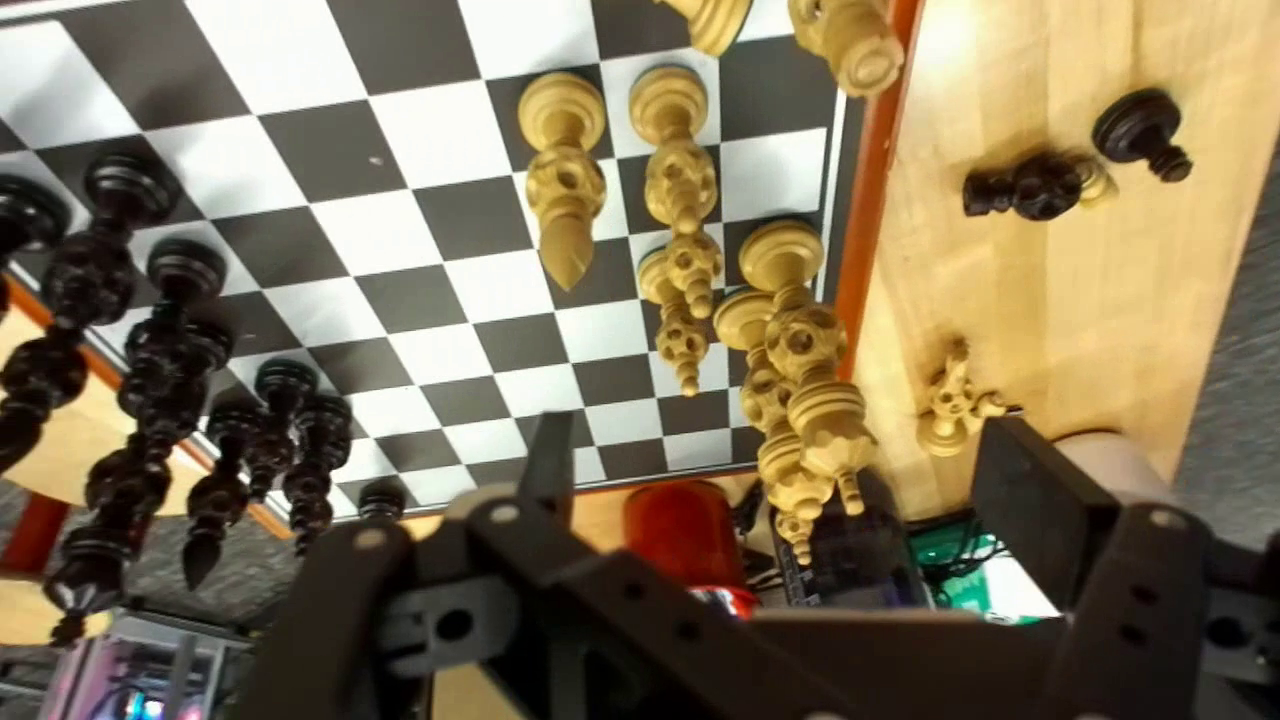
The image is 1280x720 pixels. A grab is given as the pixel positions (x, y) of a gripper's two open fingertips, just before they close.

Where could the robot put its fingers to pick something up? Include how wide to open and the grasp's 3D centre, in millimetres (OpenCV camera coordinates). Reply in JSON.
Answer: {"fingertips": [[619, 153], [740, 183]], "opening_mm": 42, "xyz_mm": [13, -62, 236]}

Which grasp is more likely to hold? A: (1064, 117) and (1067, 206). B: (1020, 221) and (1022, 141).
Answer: B

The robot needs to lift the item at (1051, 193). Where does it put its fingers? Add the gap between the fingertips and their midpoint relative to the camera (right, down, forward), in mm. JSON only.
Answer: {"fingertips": [[1011, 218], [1014, 151]], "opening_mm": 40, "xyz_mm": [163, -76, 322]}

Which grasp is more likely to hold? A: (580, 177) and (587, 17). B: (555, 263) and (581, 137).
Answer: B

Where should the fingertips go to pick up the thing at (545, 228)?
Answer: [[466, 214], [664, 193]]

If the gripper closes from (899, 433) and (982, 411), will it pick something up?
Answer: Yes

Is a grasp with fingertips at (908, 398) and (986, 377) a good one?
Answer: Yes

